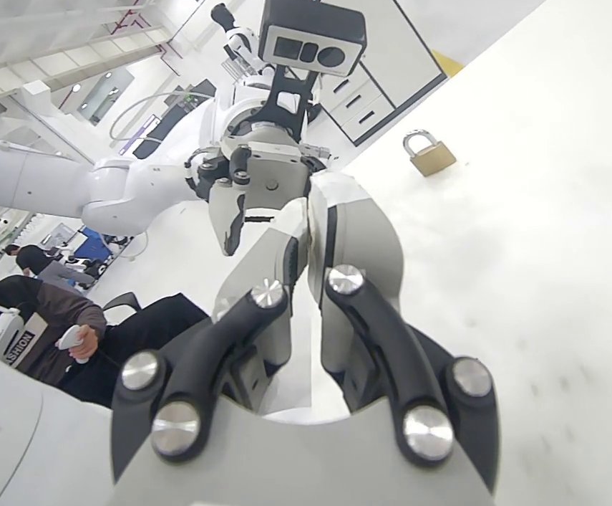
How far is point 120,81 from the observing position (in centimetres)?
542.0

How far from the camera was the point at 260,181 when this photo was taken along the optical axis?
0.243 metres

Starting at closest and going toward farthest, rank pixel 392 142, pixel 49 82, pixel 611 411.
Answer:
pixel 611 411 → pixel 392 142 → pixel 49 82

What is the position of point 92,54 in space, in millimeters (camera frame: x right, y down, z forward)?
(-3532, -3243, 4902)

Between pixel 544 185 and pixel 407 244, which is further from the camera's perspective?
pixel 407 244

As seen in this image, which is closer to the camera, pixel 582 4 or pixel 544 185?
pixel 544 185

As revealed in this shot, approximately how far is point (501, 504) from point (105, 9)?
24.098 ft

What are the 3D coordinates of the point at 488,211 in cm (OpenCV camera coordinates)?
(17.6, -3.9, 33.0)

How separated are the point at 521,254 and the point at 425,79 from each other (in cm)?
241.8

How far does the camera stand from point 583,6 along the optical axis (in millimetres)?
393

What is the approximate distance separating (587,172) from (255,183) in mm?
272

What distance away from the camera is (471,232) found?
0.330m

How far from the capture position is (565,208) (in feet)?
0.902

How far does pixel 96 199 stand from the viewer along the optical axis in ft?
1.503

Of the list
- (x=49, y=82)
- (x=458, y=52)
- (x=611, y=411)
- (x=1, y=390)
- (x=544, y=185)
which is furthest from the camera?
(x=49, y=82)

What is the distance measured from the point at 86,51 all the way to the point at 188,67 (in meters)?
1.750

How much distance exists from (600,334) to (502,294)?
0.068 metres

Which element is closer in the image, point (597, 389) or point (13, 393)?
point (597, 389)

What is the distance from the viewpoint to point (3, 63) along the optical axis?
12.956ft

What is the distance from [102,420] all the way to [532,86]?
2.287 ft

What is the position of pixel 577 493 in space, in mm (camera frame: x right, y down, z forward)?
(137, 122, 182)

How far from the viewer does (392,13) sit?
1.977m

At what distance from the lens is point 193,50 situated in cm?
577.2
